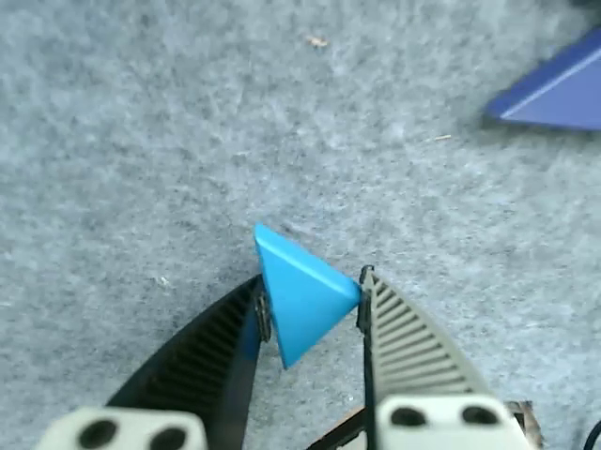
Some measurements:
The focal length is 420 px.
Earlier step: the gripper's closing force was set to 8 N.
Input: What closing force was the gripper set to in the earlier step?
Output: The gripper's closing force was set to 8 N.
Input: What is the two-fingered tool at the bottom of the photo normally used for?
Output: It is normally used for grasping and holding objects so they can be picked up and moved.
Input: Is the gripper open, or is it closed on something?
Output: The gripper is closed on a light blue triangular piece.
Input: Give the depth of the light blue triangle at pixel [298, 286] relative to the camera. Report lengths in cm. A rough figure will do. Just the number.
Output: 11
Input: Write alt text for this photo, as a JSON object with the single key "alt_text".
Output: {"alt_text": "A two-fingered gripper holds a light blue triangular piece over a grey, felt-like surface, with part of a darker blue piece at the upper right."}
